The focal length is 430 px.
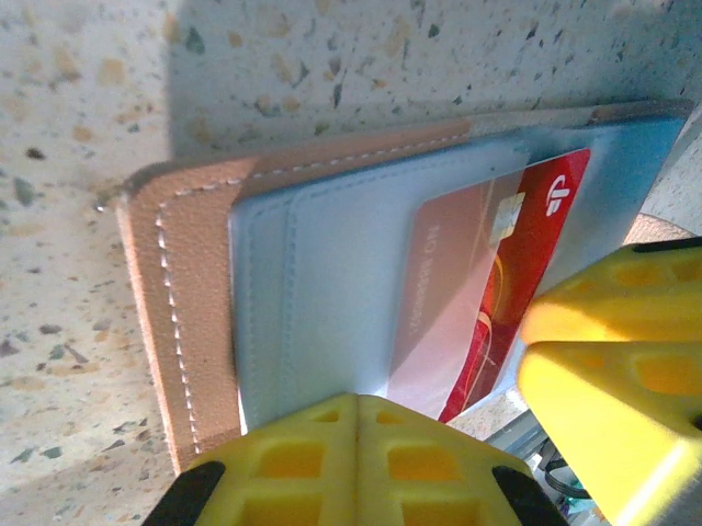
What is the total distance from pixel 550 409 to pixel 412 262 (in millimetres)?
54

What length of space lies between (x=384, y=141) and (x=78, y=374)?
55 mm

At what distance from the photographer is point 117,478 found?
2.90 inches

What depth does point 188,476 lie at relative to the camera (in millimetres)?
60

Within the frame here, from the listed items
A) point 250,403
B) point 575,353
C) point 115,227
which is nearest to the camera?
point 115,227

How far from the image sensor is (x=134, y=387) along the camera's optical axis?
66 millimetres

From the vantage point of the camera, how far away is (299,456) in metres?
0.072

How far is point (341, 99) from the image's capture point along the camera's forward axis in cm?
6.2

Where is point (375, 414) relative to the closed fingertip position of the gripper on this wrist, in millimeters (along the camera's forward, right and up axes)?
(-13, 3, 6)

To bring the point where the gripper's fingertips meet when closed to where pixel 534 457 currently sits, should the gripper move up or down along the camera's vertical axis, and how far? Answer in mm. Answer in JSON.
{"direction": "down", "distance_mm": 123}

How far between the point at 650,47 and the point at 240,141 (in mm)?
114

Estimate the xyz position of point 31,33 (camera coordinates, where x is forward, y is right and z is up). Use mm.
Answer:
(38, -29, 21)

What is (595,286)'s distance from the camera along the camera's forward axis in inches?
4.49

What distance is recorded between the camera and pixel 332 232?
0.064 m

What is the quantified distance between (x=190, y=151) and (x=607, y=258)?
117 mm

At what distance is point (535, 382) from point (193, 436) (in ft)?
0.255

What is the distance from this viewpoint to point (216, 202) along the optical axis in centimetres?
5.3

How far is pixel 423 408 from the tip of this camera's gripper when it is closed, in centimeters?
2.8

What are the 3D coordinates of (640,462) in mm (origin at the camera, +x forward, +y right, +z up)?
(81, 56, -39)

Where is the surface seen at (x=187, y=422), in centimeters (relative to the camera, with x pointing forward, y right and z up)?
(6.8, -2.6, -2.6)

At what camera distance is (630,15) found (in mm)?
96

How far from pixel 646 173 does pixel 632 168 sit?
1.4 cm

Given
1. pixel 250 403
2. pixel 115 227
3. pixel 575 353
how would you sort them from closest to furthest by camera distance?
pixel 115 227 → pixel 250 403 → pixel 575 353

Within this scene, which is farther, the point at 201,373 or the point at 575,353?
the point at 575,353

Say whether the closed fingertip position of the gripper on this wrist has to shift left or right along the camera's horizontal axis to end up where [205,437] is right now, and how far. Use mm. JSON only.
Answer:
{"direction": "left", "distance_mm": 26}

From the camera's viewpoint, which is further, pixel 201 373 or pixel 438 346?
pixel 438 346

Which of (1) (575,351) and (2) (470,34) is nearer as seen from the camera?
(2) (470,34)
